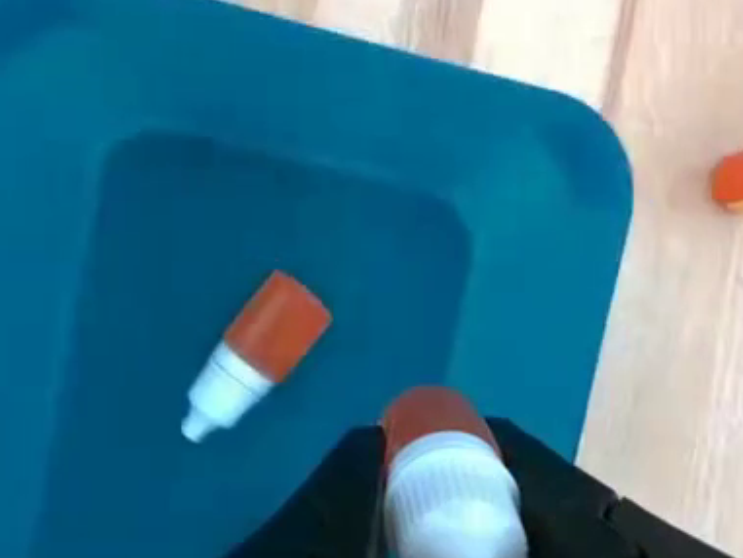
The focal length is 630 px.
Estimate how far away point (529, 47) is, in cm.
18.8
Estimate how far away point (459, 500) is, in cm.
7.5
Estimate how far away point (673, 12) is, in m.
0.195
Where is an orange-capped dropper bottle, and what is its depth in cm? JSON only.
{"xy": [279, 324], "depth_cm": 17.1}
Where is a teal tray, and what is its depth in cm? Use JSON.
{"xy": [180, 145], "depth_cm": 17.4}
